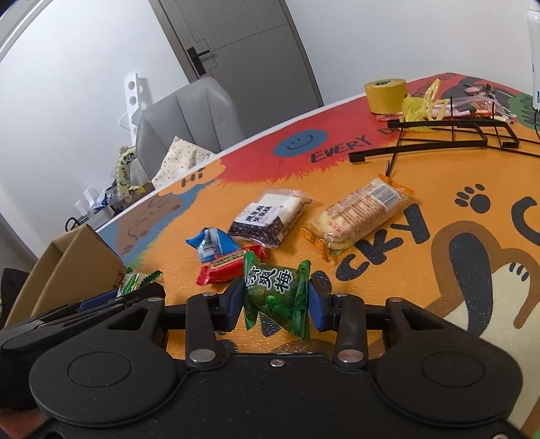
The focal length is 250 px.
Out of point (65,268) and point (277,93), closest to the camera is point (65,268).
Taking depth into account, point (427,168) and point (277,93) are 1799 millimeters apart.
In this image, the depth of point (293,208) is roughly 257 millimeters.
The photo places point (305,92) at a depth of 1815 millimeters.
